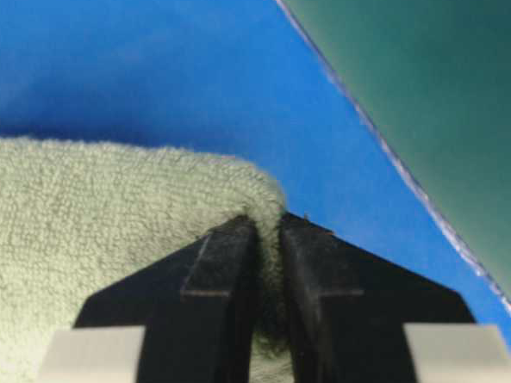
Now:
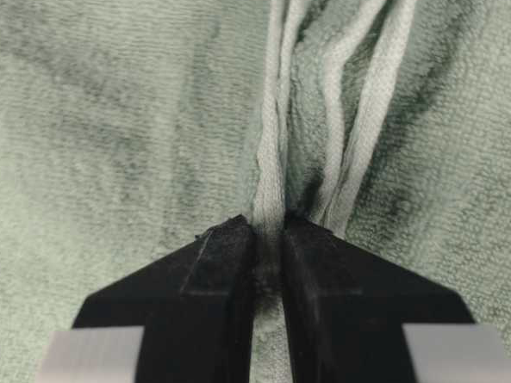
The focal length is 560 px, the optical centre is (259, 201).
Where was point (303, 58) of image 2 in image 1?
out of view
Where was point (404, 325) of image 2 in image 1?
on the gripper
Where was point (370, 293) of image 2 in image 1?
on the gripper
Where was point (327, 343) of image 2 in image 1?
on the gripper
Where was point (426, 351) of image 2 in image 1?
on the gripper
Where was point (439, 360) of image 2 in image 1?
on the gripper
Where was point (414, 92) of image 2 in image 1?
out of view
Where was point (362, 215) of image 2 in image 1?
out of view
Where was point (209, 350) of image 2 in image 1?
on the gripper
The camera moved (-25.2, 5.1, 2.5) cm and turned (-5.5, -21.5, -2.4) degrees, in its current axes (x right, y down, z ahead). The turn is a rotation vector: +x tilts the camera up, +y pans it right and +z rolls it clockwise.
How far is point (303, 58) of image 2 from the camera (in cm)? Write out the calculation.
Match in image 1: out of view, so can't triangulate
Depth ≈ 14.7 cm
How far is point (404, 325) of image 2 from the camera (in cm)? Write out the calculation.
Match in image 1: it moves with the camera, so can't triangulate
Depth ≈ 8.0 cm
